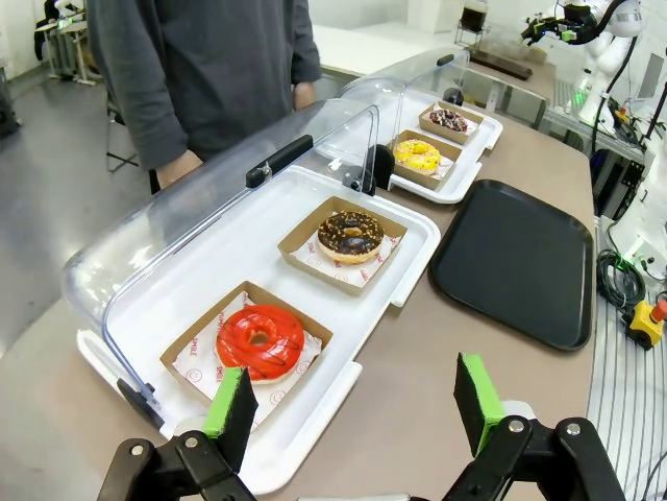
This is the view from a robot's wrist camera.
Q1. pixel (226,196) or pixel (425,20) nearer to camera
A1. Pixel (226,196)

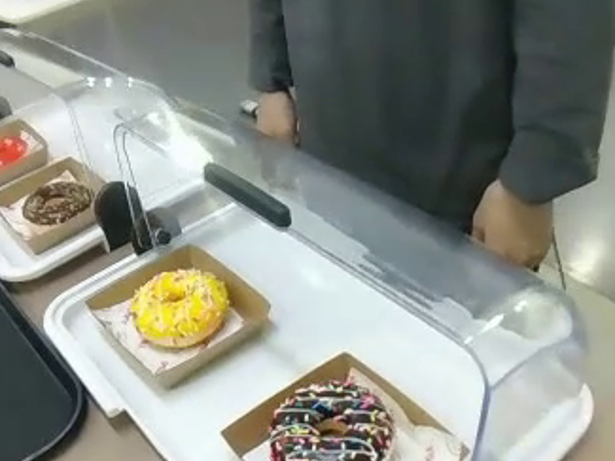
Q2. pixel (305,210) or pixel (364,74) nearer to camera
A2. Pixel (305,210)

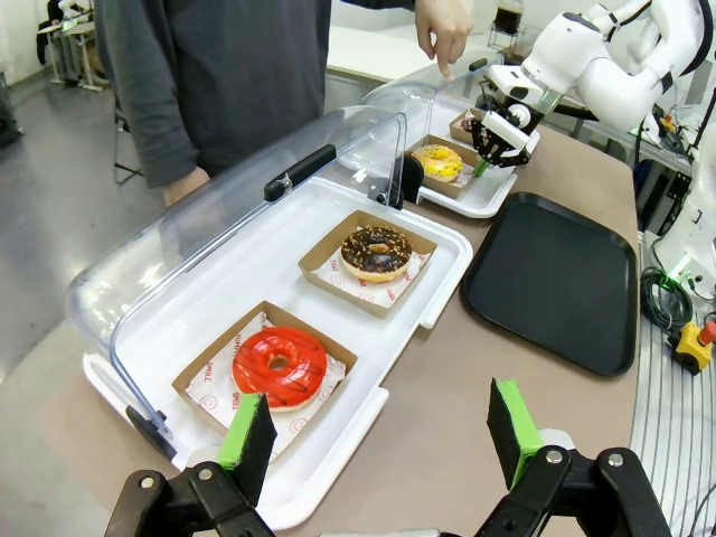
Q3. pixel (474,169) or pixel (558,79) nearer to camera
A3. Pixel (558,79)

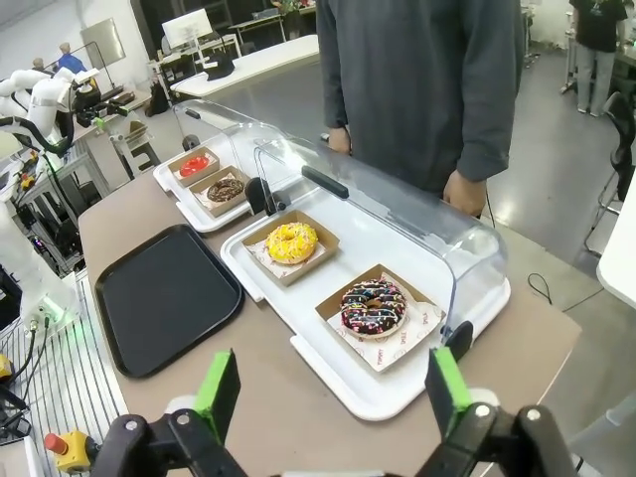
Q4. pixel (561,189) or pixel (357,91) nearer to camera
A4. Pixel (357,91)

